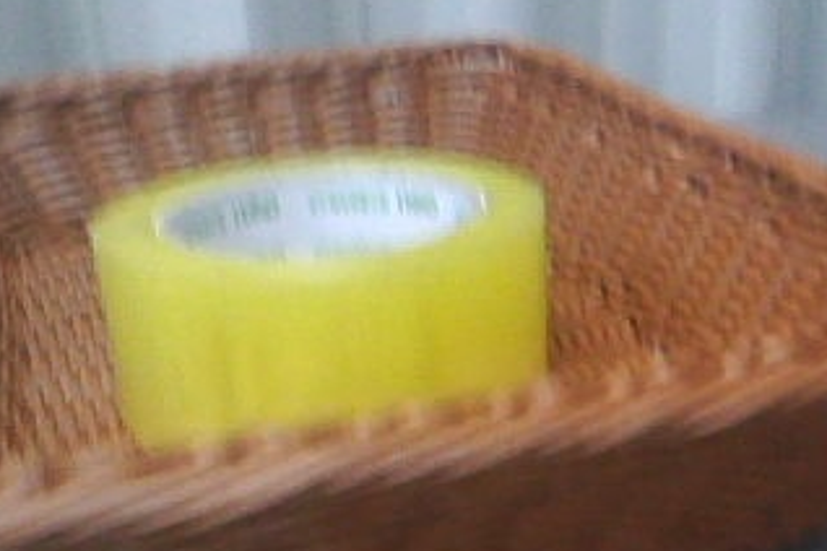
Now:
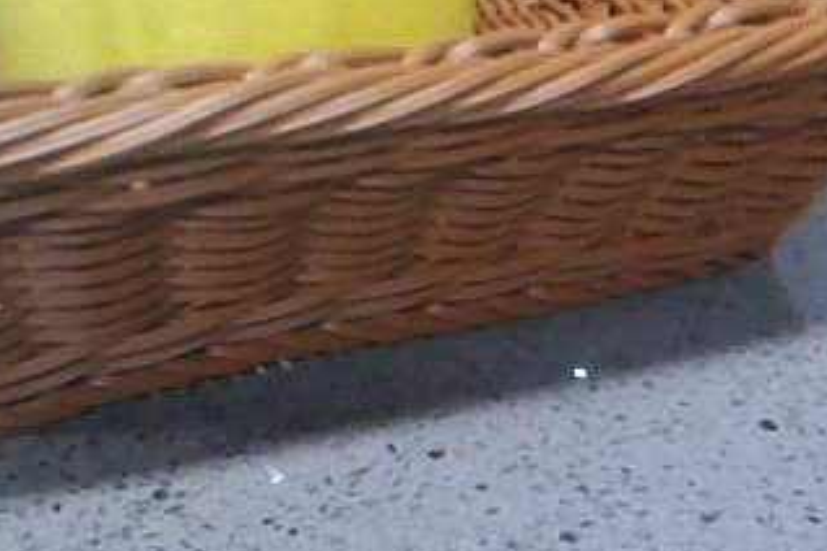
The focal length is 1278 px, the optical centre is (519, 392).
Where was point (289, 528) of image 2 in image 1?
out of view
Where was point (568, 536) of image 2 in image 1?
out of view
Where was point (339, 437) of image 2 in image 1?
out of view
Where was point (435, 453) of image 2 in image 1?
out of view
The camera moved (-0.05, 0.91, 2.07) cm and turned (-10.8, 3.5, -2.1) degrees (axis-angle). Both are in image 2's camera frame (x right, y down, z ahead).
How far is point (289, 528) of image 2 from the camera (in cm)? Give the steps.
Same point in image 1: out of view, so can't triangulate
Estimated depth: about 19.9 cm
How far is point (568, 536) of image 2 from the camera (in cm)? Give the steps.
Same point in image 1: out of view, so can't triangulate
Estimated depth: about 19.9 cm
